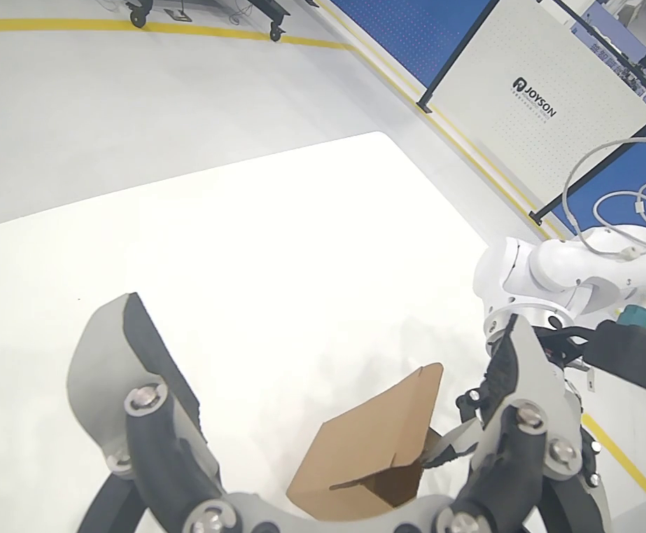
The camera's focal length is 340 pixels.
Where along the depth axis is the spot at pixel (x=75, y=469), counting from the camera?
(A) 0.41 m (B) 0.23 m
(B)
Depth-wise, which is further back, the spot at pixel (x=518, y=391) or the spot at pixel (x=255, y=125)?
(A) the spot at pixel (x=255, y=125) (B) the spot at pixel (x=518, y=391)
(A)
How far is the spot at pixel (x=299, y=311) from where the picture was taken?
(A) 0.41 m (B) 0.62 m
(A)
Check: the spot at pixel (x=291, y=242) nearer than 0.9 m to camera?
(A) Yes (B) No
(A)
